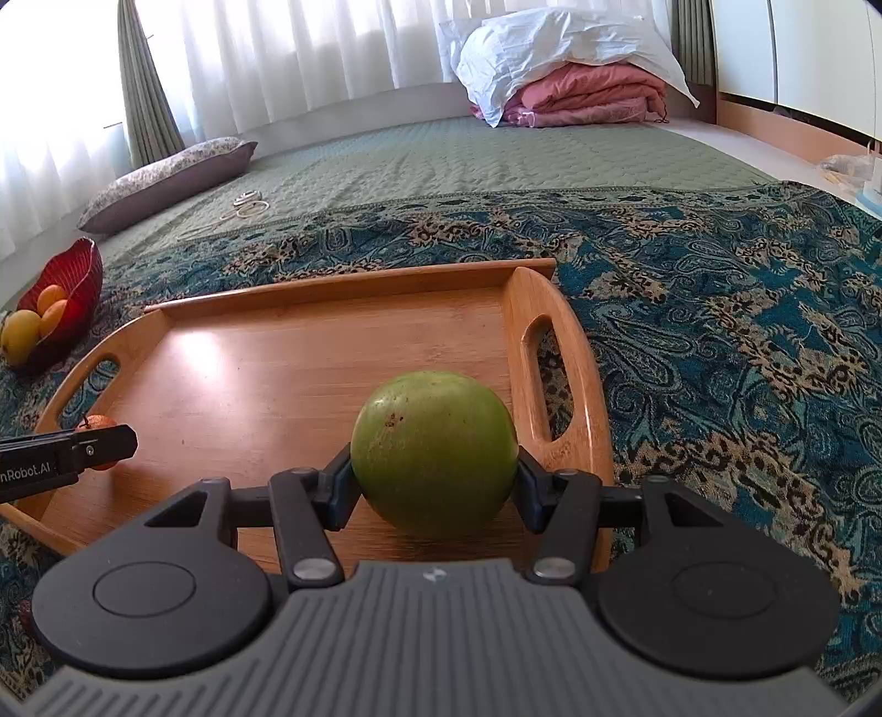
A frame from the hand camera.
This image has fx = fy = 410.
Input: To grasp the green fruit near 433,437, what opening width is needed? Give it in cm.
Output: approx. 4.6 centimetres
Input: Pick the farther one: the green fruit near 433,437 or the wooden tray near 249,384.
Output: the wooden tray
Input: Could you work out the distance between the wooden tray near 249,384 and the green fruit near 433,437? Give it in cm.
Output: approx. 18.4 centimetres
